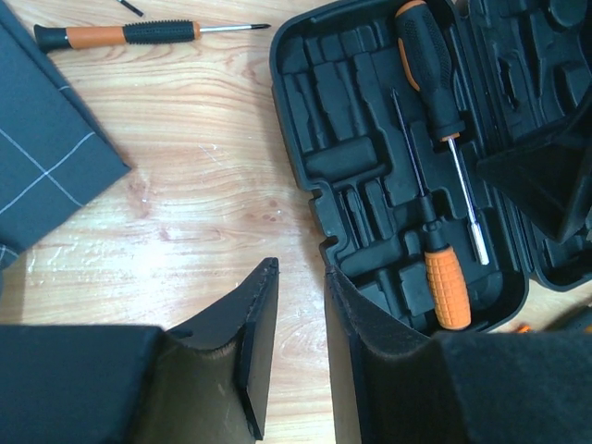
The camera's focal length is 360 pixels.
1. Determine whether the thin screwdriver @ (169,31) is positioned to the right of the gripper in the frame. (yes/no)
no
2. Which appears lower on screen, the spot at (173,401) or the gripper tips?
the spot at (173,401)
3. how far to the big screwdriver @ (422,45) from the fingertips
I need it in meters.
0.188 m
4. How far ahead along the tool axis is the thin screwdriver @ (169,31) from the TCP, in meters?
0.158 m
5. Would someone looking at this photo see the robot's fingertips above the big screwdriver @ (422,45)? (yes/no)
no
